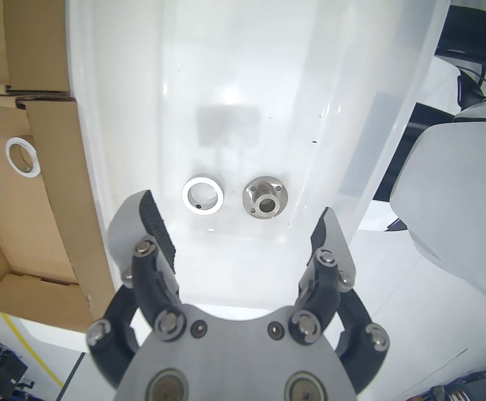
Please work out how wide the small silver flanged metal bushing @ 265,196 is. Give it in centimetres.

5.5cm wide.

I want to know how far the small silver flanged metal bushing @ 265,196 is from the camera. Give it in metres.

Maybe 0.207m.

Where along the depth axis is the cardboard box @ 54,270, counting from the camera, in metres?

0.290m.

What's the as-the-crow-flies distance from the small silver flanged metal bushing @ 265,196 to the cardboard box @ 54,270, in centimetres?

I'd say 37.7cm.

